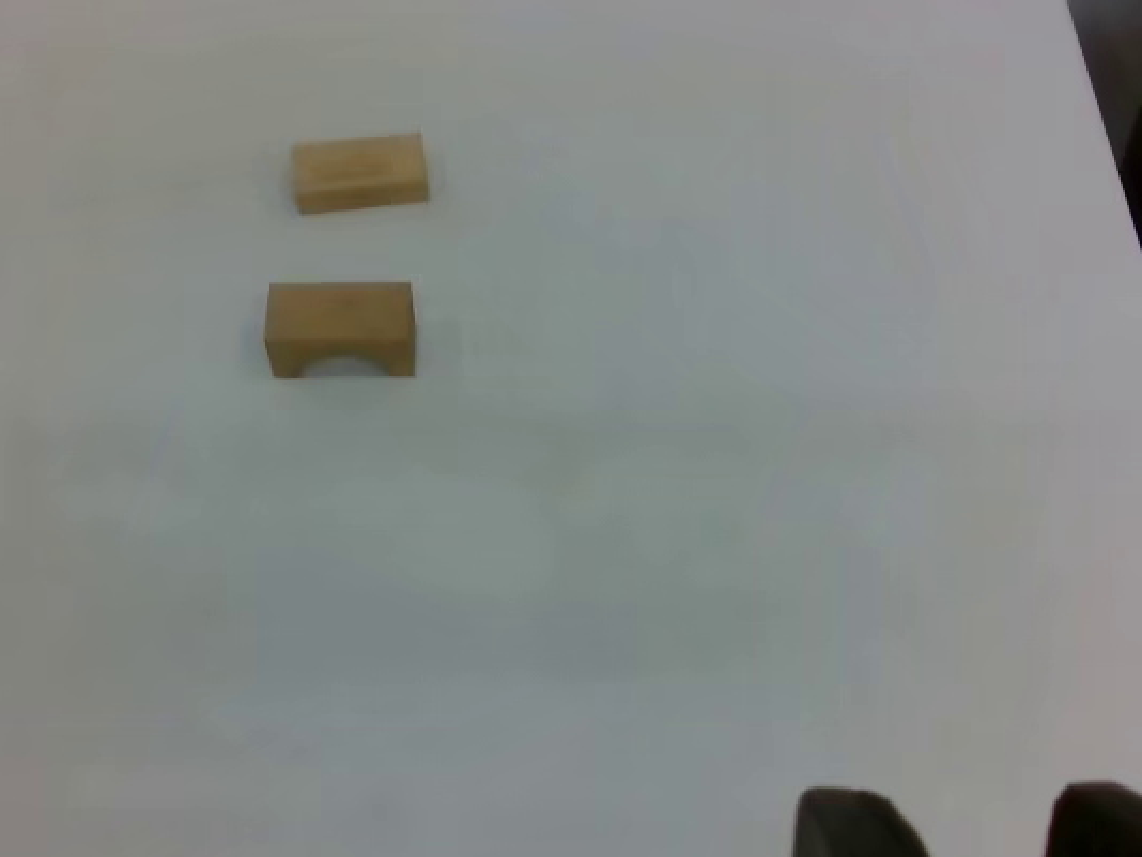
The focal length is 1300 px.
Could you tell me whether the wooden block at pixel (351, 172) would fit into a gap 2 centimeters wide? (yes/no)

No

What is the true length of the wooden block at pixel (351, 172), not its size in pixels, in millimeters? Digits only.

60

